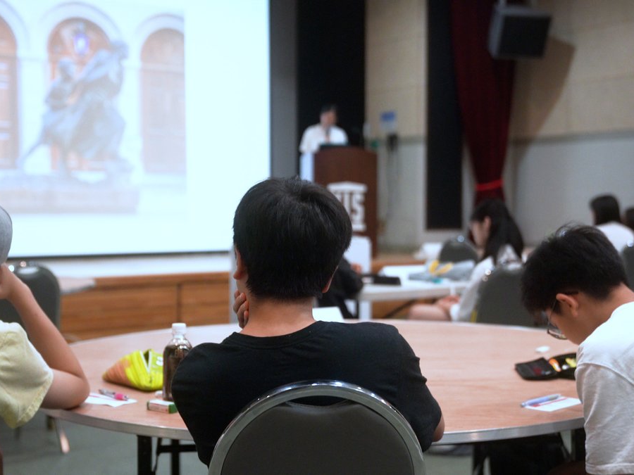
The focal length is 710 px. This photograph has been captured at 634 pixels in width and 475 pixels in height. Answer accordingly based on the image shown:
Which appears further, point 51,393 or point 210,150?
point 210,150

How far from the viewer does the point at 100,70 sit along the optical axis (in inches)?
217

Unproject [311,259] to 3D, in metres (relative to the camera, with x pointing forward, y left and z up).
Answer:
(1.12, 0.01, -0.03)

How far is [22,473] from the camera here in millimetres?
2959

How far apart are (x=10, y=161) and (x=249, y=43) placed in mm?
2154

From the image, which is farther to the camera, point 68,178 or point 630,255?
point 68,178

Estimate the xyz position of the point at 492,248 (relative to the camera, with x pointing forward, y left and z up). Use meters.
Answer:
(3.69, -0.91, -0.06)

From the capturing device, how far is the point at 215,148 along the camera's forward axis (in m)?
6.01

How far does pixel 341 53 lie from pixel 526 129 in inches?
92.2

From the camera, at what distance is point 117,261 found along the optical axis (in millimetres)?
5744

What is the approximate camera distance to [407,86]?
26.1 feet

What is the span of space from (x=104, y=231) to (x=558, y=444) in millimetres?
4423

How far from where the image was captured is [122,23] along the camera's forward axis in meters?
5.58

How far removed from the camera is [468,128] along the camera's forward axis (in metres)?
8.10

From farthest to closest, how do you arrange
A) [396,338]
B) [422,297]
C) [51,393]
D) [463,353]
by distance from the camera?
1. [422,297]
2. [463,353]
3. [51,393]
4. [396,338]

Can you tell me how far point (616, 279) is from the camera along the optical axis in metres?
1.45

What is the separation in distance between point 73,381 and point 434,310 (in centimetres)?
284

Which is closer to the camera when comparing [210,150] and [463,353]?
[463,353]

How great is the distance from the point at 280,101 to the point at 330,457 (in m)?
6.60

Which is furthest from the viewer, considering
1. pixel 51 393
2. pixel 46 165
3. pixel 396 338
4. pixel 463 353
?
pixel 46 165

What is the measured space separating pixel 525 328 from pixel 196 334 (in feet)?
3.68

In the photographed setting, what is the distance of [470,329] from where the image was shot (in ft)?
7.99

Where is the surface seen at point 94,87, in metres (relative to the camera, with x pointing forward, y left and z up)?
(5.50, 1.70, 1.15)
